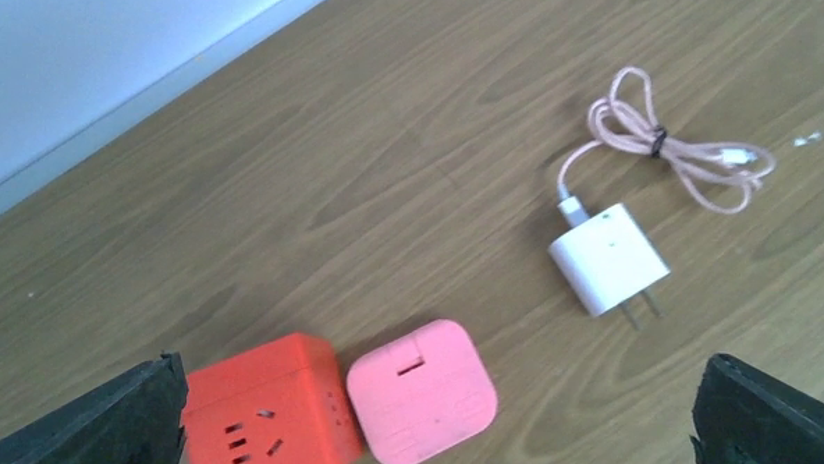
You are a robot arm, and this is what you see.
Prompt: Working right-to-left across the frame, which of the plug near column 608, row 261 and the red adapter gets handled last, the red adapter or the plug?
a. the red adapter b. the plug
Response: a

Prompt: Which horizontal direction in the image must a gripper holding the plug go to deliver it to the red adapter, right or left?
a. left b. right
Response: a

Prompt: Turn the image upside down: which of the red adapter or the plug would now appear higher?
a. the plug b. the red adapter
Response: b

